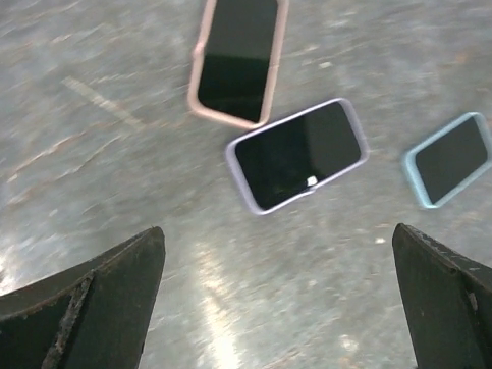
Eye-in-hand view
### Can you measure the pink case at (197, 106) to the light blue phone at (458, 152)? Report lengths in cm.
33.7 cm

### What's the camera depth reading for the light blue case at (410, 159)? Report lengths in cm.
46.7 cm

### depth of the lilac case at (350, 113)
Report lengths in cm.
43.4 cm

